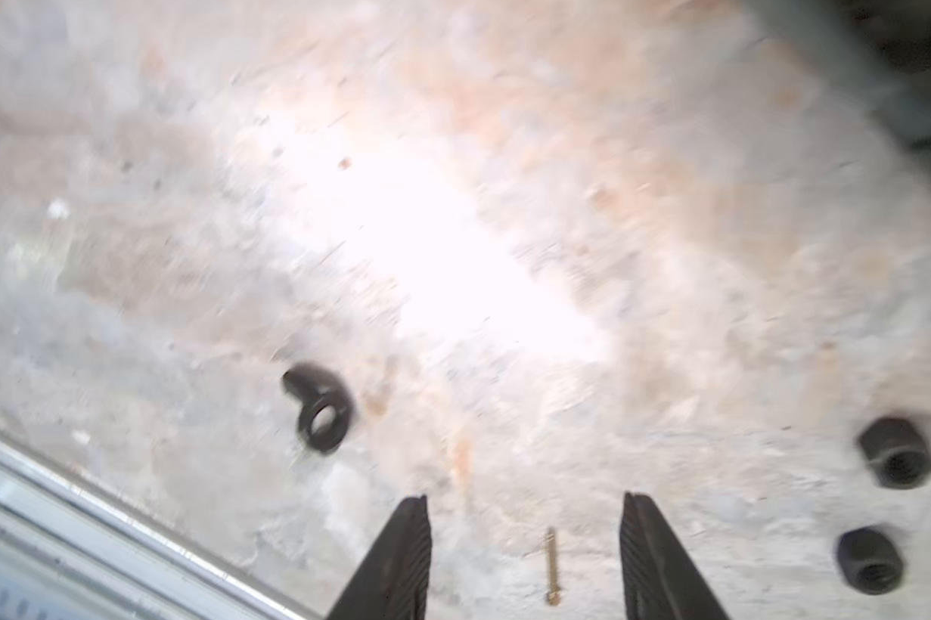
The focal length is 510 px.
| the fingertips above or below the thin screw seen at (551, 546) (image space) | above |
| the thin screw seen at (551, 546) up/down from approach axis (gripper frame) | 132 mm down |
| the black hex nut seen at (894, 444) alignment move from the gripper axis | 130 mm right / 51 mm down |
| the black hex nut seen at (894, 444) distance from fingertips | 154 mm |
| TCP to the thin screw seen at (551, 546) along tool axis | 85 mm |
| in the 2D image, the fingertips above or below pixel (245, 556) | above |
